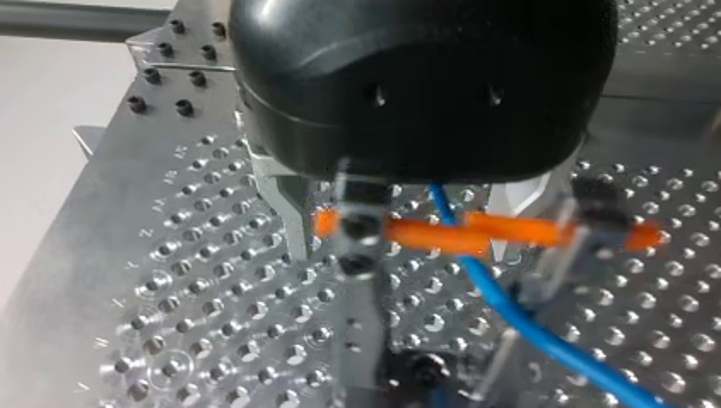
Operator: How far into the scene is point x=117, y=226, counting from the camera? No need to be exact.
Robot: 0.26 m
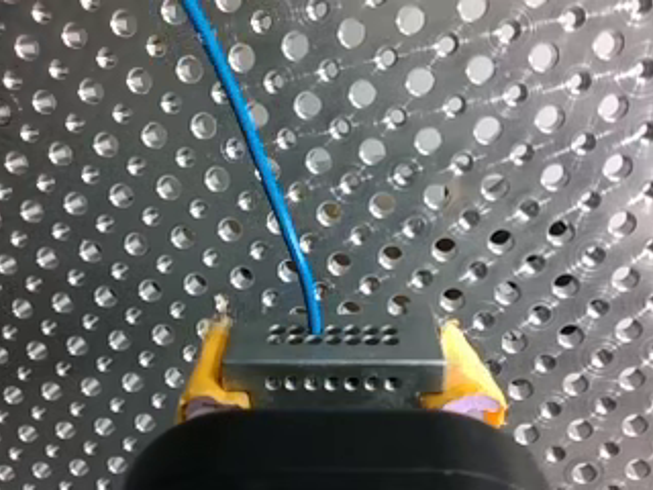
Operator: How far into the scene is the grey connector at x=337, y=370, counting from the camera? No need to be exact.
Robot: 0.11 m
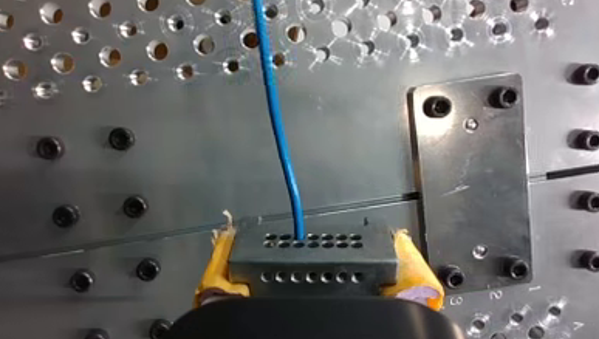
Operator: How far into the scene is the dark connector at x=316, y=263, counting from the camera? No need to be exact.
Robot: 0.11 m
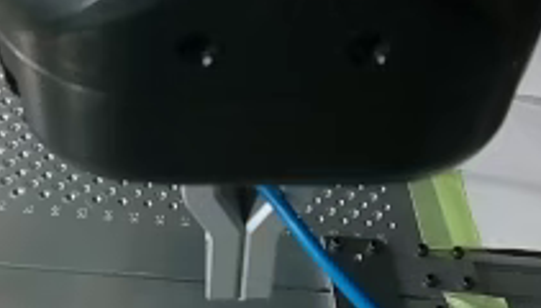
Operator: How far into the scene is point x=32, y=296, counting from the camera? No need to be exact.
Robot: 0.51 m
